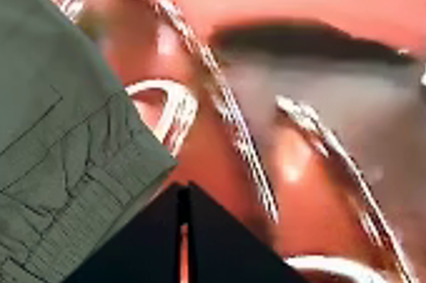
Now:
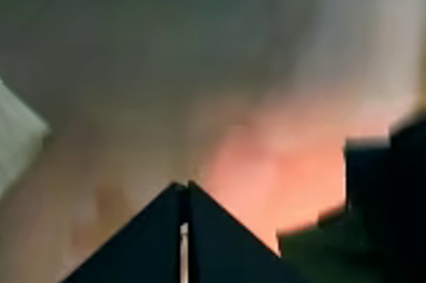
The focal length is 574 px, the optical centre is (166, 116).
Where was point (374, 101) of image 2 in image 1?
out of view
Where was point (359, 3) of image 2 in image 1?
out of view
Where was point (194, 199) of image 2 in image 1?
on the gripper
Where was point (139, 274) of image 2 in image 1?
on the gripper
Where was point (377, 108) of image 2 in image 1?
out of view
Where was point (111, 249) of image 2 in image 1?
on the gripper
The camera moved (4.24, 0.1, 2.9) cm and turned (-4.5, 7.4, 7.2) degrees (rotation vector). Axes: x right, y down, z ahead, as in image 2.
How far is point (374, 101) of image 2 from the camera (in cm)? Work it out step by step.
Match in image 1: out of view, so can't triangulate
Estimated depth ≈ 53.5 cm
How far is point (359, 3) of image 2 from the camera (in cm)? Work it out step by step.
Match in image 1: out of view, so can't triangulate
Estimated depth ≈ 54.5 cm
